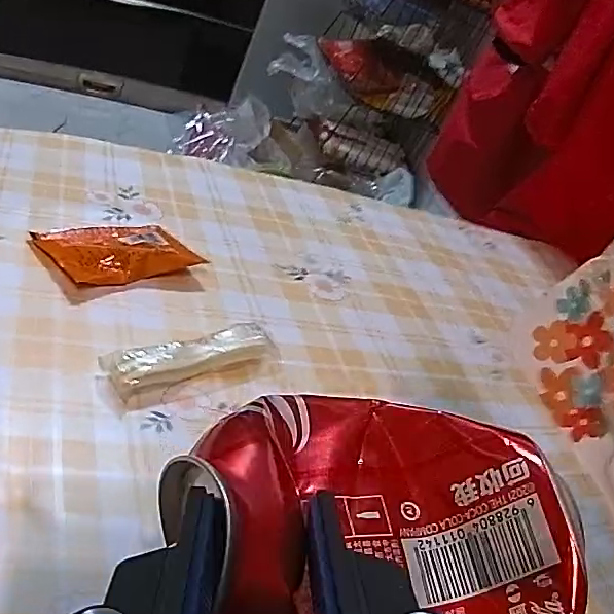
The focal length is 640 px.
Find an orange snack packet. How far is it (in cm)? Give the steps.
Location: (104, 255)
Opposite edges: (45, 256), (199, 256)
Span in the image = 199 - 45 = 154 px
Physical span ≈ 11.9 cm
Depth = focal length · physical span / span in the image = 640 · 11.9 / 154 = 49.5 cm
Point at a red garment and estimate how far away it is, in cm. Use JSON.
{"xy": [567, 139], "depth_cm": 75.8}
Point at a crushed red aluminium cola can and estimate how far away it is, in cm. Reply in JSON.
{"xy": [458, 501], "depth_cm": 13.0}
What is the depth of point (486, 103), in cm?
97.0
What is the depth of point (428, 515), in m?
0.128
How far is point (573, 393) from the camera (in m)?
0.265
